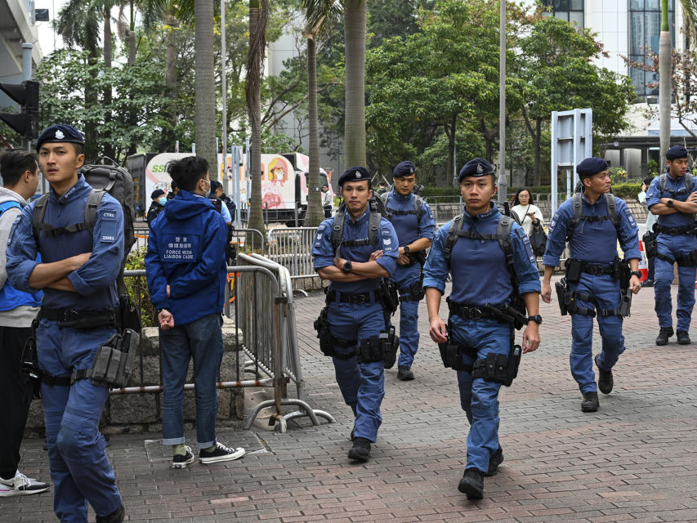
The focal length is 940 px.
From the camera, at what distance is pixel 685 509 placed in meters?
5.08

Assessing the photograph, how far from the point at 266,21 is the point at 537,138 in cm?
2878

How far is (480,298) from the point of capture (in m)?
5.67

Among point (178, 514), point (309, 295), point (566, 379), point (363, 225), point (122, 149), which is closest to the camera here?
point (178, 514)

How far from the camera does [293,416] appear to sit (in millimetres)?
7163

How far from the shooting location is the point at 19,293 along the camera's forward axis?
18.2 ft

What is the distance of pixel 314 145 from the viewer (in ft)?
79.7

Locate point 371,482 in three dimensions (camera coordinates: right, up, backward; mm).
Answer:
(139, -1343, -5739)

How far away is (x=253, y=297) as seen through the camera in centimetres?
792

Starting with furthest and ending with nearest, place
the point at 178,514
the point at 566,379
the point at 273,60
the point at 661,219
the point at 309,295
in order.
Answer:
the point at 273,60
the point at 309,295
the point at 661,219
the point at 566,379
the point at 178,514

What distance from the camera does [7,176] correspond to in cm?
569

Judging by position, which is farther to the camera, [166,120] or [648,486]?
[166,120]

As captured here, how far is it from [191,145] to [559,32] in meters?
19.0

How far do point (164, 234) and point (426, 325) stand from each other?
7.03m

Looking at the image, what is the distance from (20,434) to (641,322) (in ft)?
29.5

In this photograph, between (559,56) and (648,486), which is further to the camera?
(559,56)

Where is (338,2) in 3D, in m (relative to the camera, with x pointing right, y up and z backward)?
(-0.18, 4.72, -17.20)

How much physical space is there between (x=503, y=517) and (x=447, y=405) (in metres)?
2.83

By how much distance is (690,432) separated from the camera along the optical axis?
672 centimetres

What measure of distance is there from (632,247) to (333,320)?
9.10 feet

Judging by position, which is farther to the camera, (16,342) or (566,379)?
(566,379)

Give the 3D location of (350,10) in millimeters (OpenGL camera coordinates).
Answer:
(41, 4223, -15875)

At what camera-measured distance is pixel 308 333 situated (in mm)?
12006
